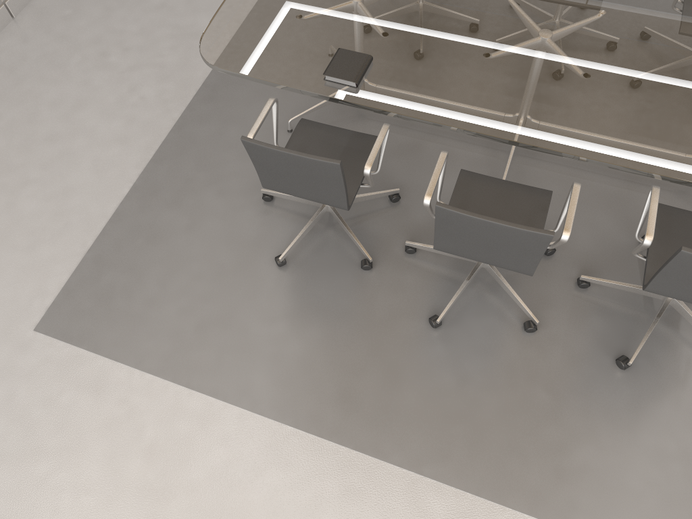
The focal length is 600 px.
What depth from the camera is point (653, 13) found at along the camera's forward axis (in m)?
2.72

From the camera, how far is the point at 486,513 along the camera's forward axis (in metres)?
2.35

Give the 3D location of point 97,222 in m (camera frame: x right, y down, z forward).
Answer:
(-1.32, -0.20, 3.18)

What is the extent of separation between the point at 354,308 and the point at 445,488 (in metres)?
0.89

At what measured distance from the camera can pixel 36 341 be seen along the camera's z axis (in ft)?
9.33

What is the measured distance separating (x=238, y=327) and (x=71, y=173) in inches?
56.1

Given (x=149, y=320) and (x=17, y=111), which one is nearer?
(x=149, y=320)

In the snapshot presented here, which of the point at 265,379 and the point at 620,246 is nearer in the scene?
the point at 265,379

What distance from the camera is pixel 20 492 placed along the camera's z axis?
2.49 meters

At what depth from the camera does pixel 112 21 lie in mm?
4039

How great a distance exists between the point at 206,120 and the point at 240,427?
1837 millimetres

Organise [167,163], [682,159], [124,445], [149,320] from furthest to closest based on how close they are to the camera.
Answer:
[167,163], [149,320], [124,445], [682,159]

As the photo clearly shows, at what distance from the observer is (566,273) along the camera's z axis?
287 cm

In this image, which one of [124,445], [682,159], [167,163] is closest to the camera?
[682,159]

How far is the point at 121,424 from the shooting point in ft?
8.58

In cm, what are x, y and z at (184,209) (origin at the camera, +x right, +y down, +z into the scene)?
(-86, -26, 319)

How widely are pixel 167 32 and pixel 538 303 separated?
9.57 feet

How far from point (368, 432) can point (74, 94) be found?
2.74 m

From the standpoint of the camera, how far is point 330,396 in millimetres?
2623

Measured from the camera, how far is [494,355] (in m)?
2.68

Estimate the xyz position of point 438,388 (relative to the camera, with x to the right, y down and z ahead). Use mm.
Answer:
(402, 565, 2615)

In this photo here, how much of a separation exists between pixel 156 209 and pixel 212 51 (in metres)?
0.92

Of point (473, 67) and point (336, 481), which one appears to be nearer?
point (336, 481)
